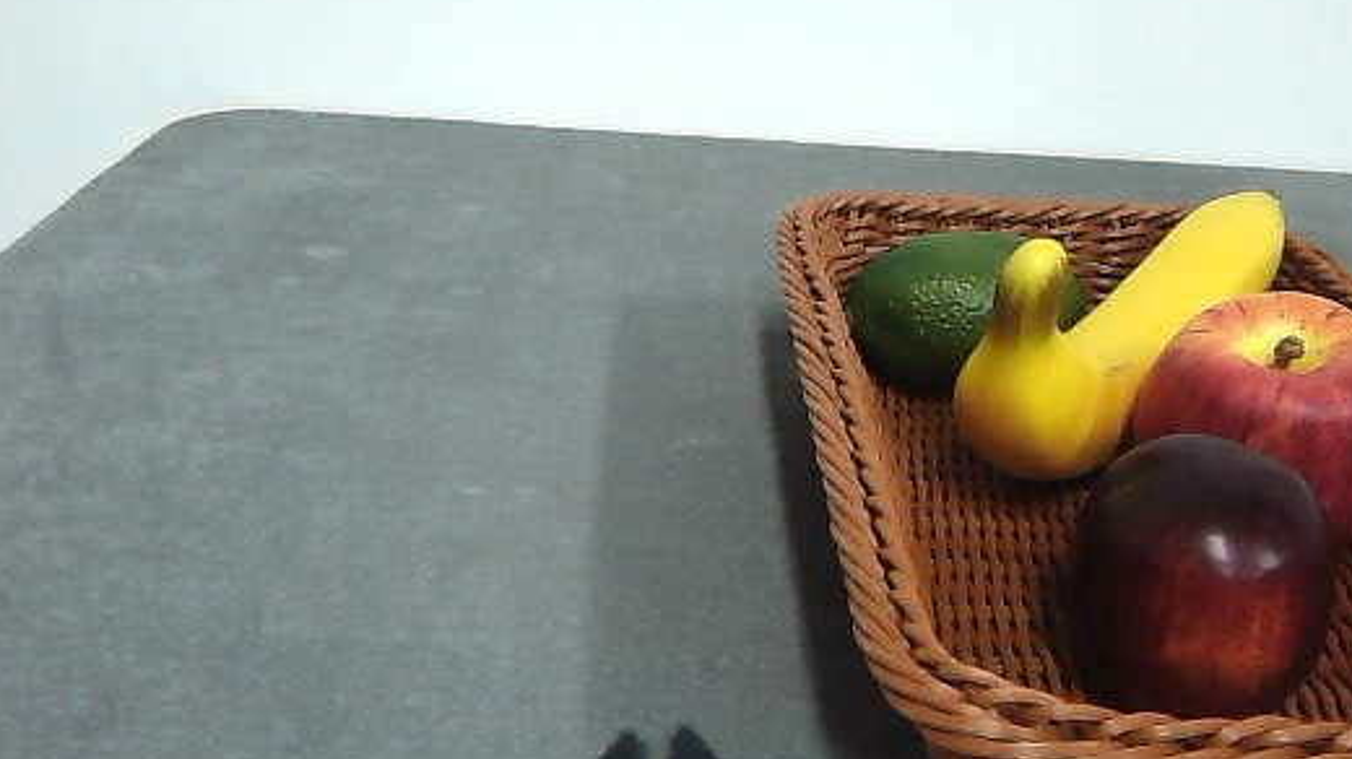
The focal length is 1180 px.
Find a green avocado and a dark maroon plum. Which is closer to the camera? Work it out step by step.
Green avocado: at (932, 300), depth ≈ 40.1 cm
Dark maroon plum: at (1205, 573), depth ≈ 26.0 cm
Comparison: 26.0 < 40.1
Closer to the camera: dark maroon plum
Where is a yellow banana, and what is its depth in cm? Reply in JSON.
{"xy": [1108, 336], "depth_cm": 35.9}
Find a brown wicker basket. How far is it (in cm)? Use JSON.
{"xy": [1030, 755], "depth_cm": 21.4}
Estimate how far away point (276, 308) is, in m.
0.475
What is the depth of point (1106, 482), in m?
0.294
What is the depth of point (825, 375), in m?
0.324
